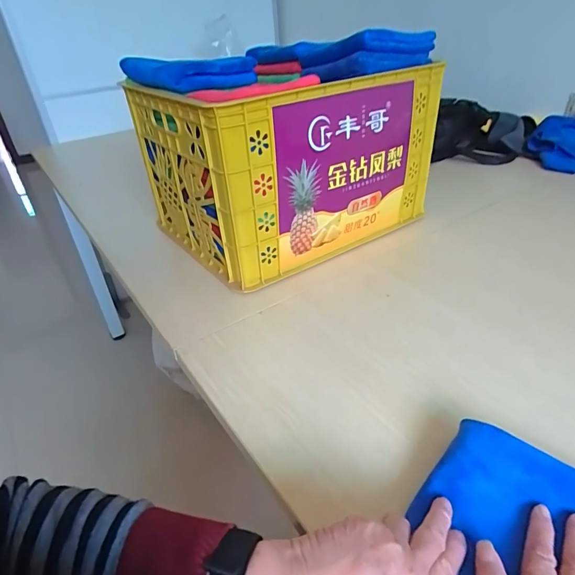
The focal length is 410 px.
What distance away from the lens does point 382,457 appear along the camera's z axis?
0.415 m

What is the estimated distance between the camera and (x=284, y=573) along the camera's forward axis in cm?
26.0

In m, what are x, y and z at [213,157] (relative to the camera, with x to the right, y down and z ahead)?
(-0.104, -0.183, 0.587)

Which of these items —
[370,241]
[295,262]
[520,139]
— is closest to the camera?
[295,262]

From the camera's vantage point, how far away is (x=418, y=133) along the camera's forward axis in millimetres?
798

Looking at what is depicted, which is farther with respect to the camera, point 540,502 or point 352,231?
point 352,231

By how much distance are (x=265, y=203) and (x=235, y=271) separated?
4.92 inches

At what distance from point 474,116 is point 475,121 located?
2.0 cm

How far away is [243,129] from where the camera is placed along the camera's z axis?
57.0cm

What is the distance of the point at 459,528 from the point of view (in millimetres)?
332

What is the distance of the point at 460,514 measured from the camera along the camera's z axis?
13.26 inches

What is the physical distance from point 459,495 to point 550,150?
120.9 centimetres

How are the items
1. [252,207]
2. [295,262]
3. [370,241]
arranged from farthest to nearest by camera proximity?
1. [370,241]
2. [295,262]
3. [252,207]

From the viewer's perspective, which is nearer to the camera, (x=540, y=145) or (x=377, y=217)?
(x=377, y=217)

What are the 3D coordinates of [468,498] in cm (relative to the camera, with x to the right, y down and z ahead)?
(15.0, 17.5, 34.4)

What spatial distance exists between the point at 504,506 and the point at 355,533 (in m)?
0.145

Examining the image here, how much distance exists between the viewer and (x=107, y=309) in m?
2.060

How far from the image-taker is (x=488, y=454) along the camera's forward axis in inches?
14.30

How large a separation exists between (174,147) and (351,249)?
37.1 cm

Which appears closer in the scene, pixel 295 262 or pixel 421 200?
pixel 295 262

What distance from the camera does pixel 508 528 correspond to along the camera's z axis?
0.331 meters

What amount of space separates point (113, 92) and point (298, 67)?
59.18 inches

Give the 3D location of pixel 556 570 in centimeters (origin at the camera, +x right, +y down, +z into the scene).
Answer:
(18.8, 19.7, 29.0)
